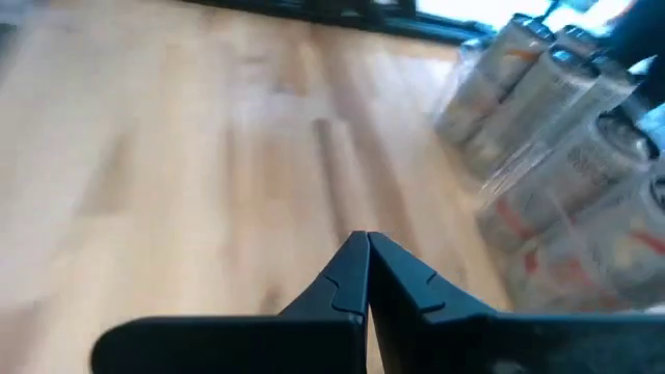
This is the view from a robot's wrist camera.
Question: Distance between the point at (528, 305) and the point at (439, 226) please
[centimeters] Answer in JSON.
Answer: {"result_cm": 11.2}

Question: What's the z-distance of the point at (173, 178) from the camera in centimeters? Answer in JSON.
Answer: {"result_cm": 30.8}

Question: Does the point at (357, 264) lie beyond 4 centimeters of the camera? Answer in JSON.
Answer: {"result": true}

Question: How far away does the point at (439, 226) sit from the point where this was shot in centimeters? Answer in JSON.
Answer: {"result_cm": 37.0}

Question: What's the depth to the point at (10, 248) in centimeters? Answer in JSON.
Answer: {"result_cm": 23.6}

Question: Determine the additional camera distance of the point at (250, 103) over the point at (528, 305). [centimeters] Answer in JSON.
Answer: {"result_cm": 9.5}

